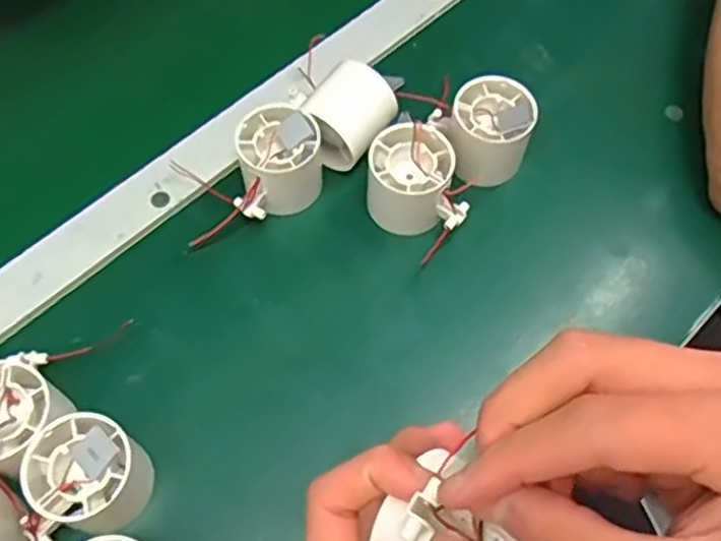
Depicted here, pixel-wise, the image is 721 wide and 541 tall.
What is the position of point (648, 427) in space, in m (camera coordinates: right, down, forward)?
(0.079, 0.043, 0.198)

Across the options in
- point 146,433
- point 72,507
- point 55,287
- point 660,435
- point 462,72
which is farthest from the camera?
point 462,72

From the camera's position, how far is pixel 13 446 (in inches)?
15.00

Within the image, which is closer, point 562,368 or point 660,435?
point 660,435

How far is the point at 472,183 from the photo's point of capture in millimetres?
503

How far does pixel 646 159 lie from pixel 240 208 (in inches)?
11.48

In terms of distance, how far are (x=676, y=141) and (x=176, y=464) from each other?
0.407m

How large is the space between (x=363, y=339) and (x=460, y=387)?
0.220 ft

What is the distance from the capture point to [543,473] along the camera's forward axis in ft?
0.682

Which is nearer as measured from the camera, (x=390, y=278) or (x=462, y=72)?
(x=390, y=278)

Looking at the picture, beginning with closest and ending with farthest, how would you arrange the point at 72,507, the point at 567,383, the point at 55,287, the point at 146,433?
the point at 567,383 → the point at 72,507 → the point at 146,433 → the point at 55,287

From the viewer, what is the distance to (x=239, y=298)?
46.0 cm

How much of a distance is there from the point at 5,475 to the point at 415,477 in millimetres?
255

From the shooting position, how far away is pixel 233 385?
1.447 ft

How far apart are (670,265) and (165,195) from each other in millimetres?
347

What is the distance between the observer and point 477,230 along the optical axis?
48.4cm

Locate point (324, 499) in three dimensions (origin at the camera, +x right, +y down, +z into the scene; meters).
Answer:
(-0.013, 0.081, 0.256)

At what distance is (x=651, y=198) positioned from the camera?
1.646 feet

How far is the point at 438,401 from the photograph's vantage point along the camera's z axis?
44.0 centimetres

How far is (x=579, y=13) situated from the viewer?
1.916 feet

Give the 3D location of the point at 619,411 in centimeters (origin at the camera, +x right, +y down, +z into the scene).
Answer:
(7.3, 4.0, 20.4)

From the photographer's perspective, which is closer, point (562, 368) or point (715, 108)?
point (562, 368)

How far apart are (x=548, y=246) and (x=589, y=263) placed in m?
0.029
